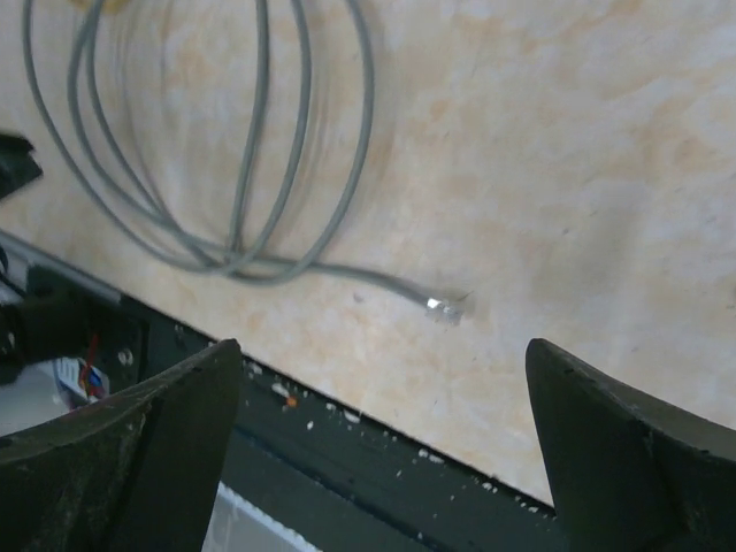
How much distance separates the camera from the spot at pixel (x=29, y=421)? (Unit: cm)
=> Around 60.3 cm.
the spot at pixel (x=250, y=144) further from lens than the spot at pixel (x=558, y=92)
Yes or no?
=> Yes.
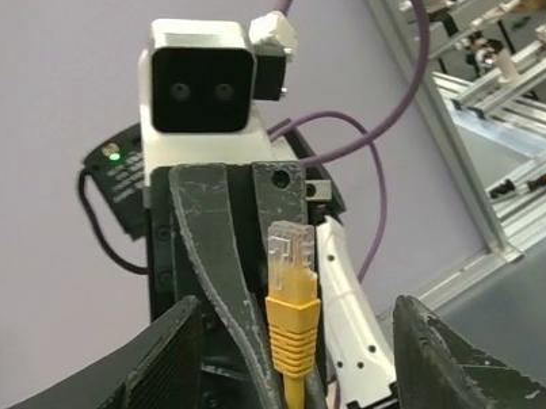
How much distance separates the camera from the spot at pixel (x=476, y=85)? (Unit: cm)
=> Around 129.6 cm.
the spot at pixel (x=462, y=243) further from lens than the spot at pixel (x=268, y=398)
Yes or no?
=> Yes.
